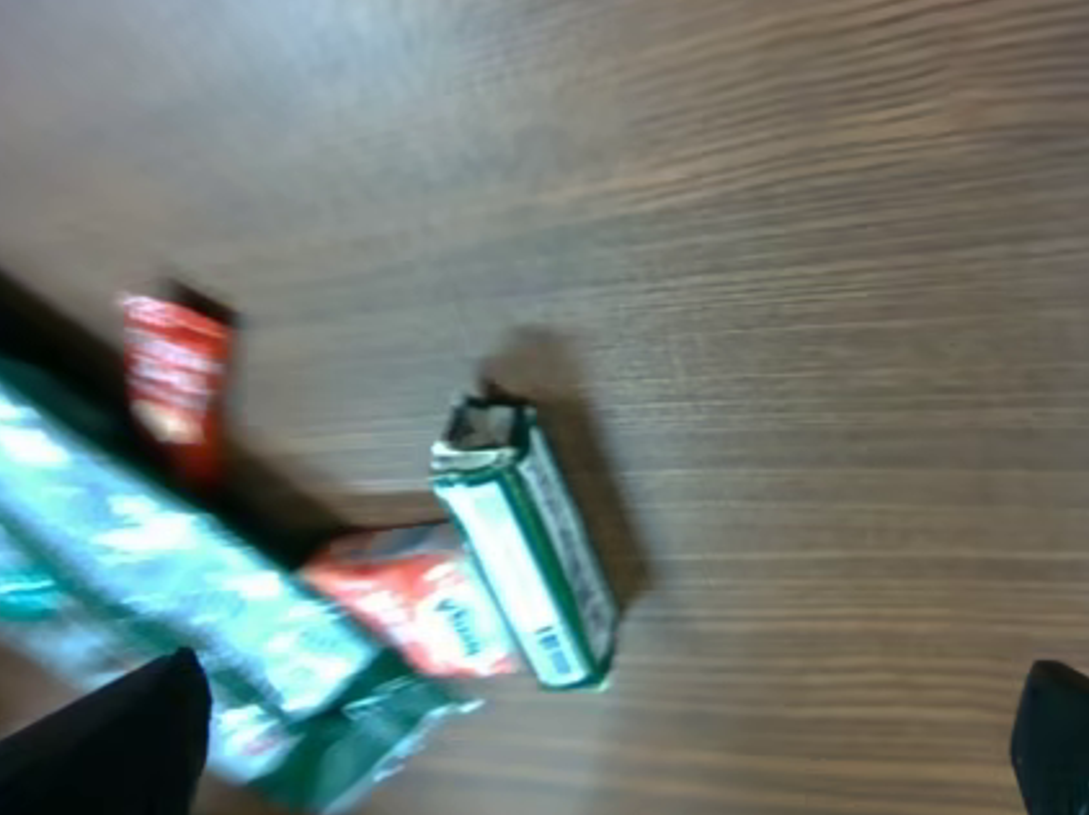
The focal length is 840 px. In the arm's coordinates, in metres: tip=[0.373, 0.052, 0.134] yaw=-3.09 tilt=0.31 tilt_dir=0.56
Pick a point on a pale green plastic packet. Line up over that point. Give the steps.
Pale green plastic packet: at (3, 511)
Where the gripper would land: (773, 227)
Offset right in the picture ≈ -0.269 m
Offset up in the picture ≈ -0.129 m
Picture right, in the arm's axes = (cos(yaw), sin(yaw)) = (cos(-3.09), sin(-3.09)) = (-0.999, -0.052)
Picture up, in the arm's axes = (-sin(yaw), cos(yaw)) = (0.052, -0.999)
Move = offset right · picture right + offset up · picture up = -0.269 · (-0.999, -0.052) + (-0.129) · (0.052, -0.999) = (0.262, 0.143) m
Goal = tip + move = (0.373, 0.052) + (0.262, 0.143) = (0.635, 0.195) m
Distance to move = √(0.262² + 0.143²) = 0.298 m
Lined up before the move (within 0.02 m)? 0.298 ≥ 0.02, so no
